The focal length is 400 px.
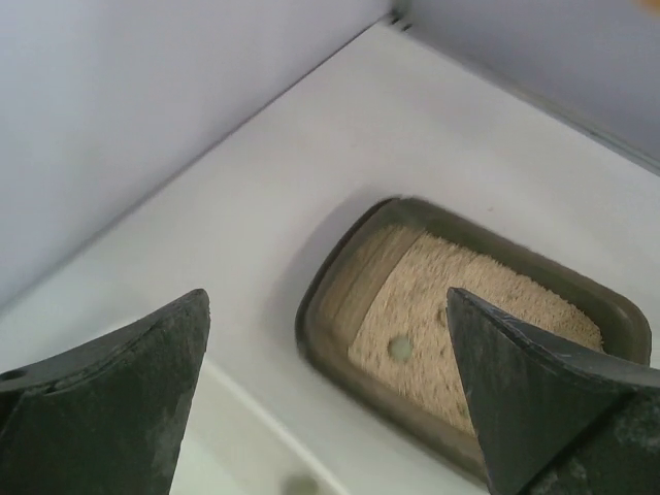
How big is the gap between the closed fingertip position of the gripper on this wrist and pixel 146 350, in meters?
0.067

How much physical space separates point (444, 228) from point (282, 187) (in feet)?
0.818

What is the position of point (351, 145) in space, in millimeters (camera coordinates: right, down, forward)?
(29, -166, 650)

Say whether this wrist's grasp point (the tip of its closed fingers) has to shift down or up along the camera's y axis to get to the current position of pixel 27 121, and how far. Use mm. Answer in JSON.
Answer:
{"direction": "up", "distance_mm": 150}

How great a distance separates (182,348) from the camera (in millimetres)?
121

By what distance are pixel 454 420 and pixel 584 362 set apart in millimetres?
409

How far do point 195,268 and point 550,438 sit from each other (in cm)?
52.5

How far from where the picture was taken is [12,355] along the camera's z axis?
0.495 metres

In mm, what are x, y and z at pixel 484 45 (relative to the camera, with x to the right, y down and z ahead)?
(288, -386, 759)

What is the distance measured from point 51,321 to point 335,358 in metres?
0.383

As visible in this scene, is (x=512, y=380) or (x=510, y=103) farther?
(x=510, y=103)

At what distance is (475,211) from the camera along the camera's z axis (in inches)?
23.47

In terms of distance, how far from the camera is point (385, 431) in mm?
460

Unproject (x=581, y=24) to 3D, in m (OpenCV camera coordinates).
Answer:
(0.394, -0.356, 0.631)

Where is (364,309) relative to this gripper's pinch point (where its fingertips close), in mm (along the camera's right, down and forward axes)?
(40, 56, 338)

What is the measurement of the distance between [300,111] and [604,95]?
1.710 feet

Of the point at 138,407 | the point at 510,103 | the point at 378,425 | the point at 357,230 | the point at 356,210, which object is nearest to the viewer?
the point at 138,407

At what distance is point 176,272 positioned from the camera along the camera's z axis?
0.547m

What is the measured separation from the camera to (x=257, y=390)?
1.571ft

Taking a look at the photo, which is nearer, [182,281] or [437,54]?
[182,281]

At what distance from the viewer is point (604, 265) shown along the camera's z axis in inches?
22.02

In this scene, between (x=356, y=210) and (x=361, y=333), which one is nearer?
(x=361, y=333)

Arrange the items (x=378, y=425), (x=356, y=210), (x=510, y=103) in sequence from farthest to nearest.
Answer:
(x=510, y=103) > (x=356, y=210) > (x=378, y=425)

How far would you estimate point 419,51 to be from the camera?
75.6 centimetres

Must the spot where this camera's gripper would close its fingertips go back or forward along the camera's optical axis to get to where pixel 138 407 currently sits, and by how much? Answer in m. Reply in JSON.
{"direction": "back", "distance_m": 0.055}

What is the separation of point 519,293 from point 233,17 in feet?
1.710

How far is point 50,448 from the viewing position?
6.6 cm
